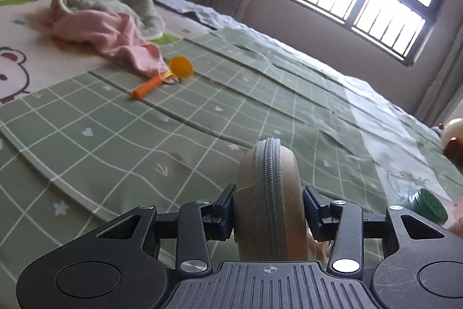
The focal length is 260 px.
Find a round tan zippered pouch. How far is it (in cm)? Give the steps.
Position in the image: (269, 194)
Edge pixels: (234, 207), (302, 197)
Size in the image = sqrt((302 - 234)^2 + (207 - 197)^2) = 69 px
True size: about 3.1 cm
Depth = focal length * true size / size in the image = 260 * 3.1 / 69 = 11.7 cm
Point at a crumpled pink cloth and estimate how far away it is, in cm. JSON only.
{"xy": [110, 35], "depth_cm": 37.8}
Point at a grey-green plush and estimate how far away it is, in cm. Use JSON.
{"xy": [141, 4], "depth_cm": 56.5}
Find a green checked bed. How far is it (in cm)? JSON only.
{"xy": [165, 136], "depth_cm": 28.1}
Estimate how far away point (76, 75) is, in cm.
29.2
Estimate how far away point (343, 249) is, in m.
0.07
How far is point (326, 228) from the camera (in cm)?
9.7
